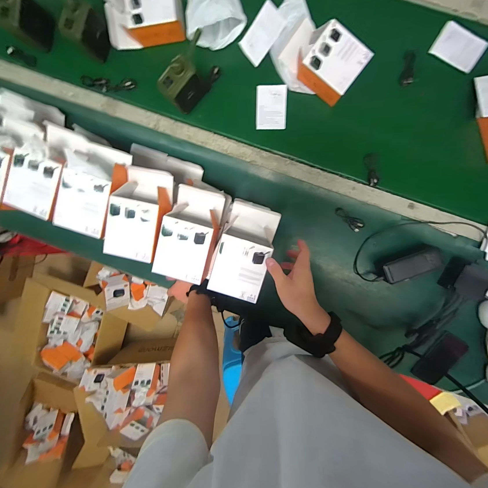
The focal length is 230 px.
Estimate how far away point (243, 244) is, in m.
0.407
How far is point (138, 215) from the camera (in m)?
0.415
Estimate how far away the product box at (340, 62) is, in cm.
50.3
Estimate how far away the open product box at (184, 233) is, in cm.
44.4
